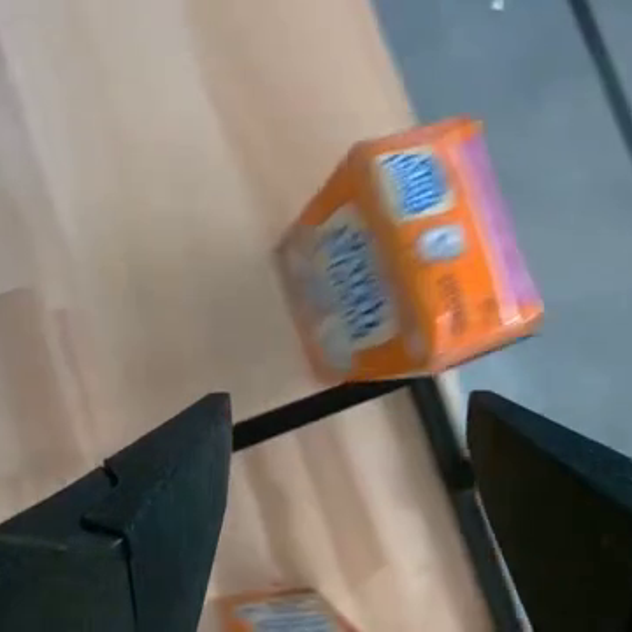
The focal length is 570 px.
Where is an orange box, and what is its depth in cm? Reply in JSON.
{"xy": [409, 288], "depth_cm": 17.5}
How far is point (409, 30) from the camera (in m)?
1.531
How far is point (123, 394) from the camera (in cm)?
25.8
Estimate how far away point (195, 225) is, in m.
0.278
